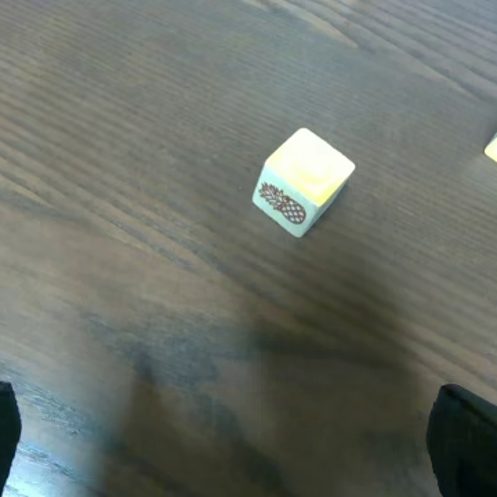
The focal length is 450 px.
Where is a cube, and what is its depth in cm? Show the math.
Position in the image: (307, 170)
Edge pixels: (270, 217), (329, 144)
Size in the image = sqrt((329 - 270)^2 + (217 - 144)^2) = 94 px
True size ≈ 4.0 cm
Distance from the camera = focal length * true size / size in the image = 450 * 4.0 / 94 = 19.1 cm
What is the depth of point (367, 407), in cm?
17.7
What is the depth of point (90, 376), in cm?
16.8
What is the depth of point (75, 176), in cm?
20.4
